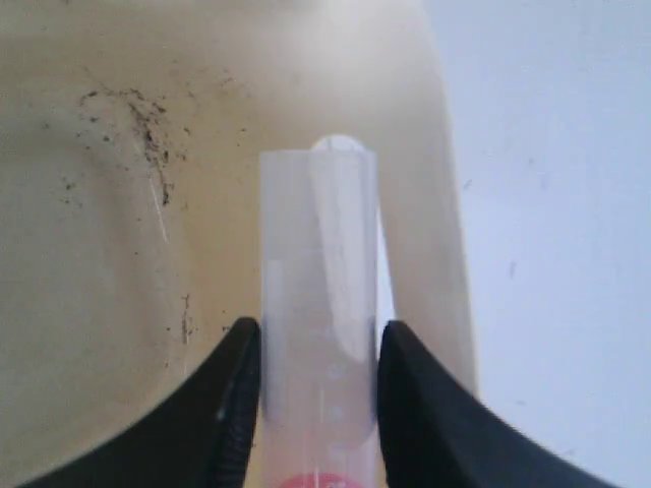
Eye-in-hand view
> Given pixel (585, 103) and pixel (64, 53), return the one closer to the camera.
pixel (64, 53)
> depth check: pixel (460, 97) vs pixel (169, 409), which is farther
pixel (460, 97)
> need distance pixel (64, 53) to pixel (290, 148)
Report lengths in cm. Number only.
8.2
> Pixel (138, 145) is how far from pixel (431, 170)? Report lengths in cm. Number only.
13.5
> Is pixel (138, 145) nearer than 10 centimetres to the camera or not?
No
